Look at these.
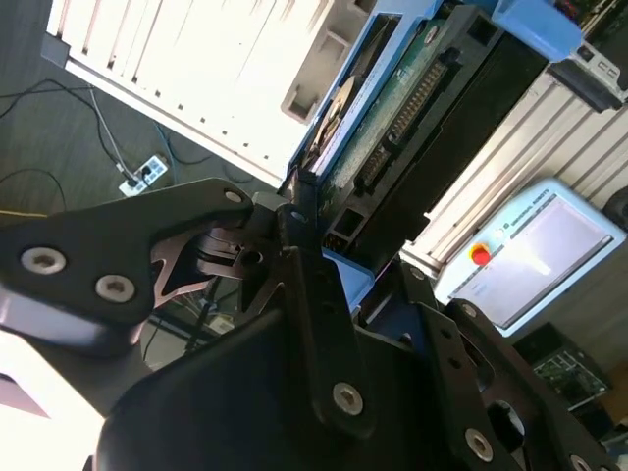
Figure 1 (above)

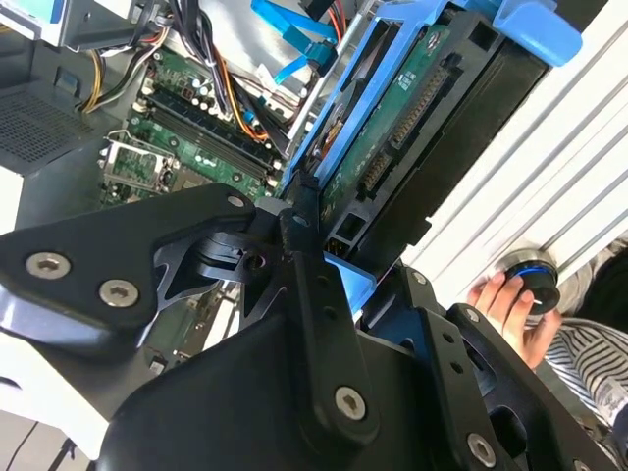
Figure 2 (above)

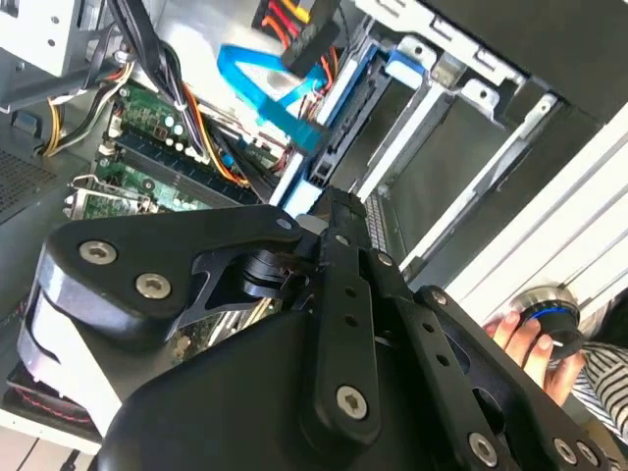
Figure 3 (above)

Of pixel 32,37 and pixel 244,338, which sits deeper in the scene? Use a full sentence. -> Comparing pixel 244,338 and pixel 32,37, the more distant object is pixel 32,37.
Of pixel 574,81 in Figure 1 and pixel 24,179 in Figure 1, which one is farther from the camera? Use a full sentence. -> Ranking pixel 24,179 in Figure 1 and pixel 574,81 in Figure 1 by depth, the farther comes out as pixel 24,179 in Figure 1.
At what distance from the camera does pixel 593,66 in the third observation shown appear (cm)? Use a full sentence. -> Measured from the camera, pixel 593,66 in the third observation shown is 15.1 centimeters away.
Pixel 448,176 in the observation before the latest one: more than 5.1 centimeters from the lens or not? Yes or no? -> Yes.
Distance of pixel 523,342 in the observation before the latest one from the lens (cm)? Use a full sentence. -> The range from the camera to pixel 523,342 in the observation before the latest one is 45.6 centimeters.
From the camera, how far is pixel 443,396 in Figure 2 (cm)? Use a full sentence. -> Measured from the camera, pixel 443,396 in Figure 2 is 7.7 centimeters away.
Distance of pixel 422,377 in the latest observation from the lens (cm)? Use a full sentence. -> Seen from the camera, pixel 422,377 in the latest observation lies at a depth of 8.3 centimeters.
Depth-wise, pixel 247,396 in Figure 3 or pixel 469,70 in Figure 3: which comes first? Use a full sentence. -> Of pixel 469,70 in Figure 3 and pixel 247,396 in Figure 3, the one nearer the lens is pixel 247,396 in Figure 3.
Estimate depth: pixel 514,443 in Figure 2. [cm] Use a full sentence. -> The camera's distance to pixel 514,443 in Figure 2 comes out to 9.2 centimeters.
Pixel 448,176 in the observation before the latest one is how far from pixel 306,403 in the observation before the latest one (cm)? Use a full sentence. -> The straight-line distance between pixel 306,403 in the observation before the latest one and pixel 448,176 in the observation before the latest one is 7.6 centimeters.
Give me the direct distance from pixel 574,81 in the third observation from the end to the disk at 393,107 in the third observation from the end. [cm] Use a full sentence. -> The 3D distance between pixel 574,81 in the third observation from the end and the disk at 393,107 in the third observation from the end comes to 46.0 centimeters.
